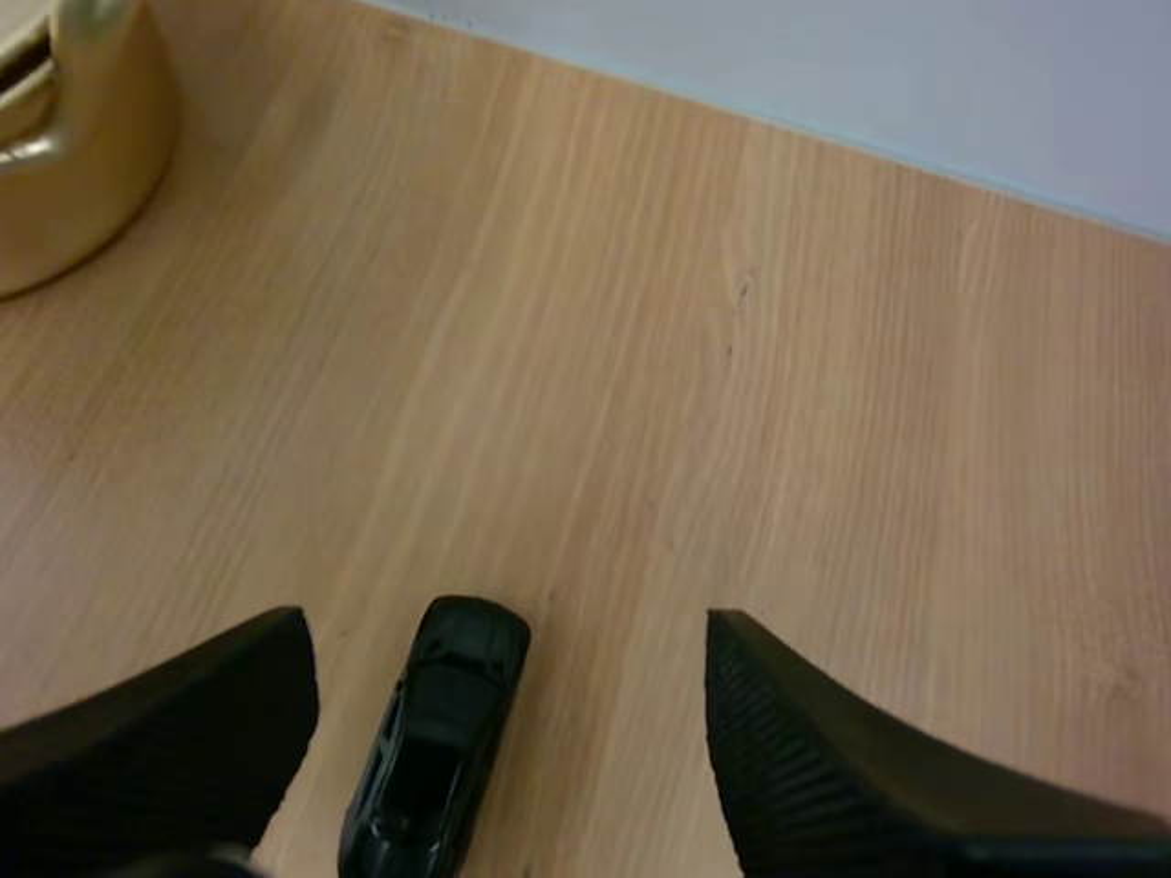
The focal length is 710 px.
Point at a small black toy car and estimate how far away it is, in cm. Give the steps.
Location: (425, 778)
Edge pixels: (381, 728), (493, 762)
Span in the image = sqrt((493 - 381)^2 + (762 - 728)^2) = 117 px
True span: about 2.7 cm
Depth = focal length * true span / span in the image = 710 * 2.7 / 117 = 16.4 cm
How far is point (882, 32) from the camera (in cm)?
24.6
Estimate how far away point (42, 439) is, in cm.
19.1
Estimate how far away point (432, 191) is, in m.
0.233
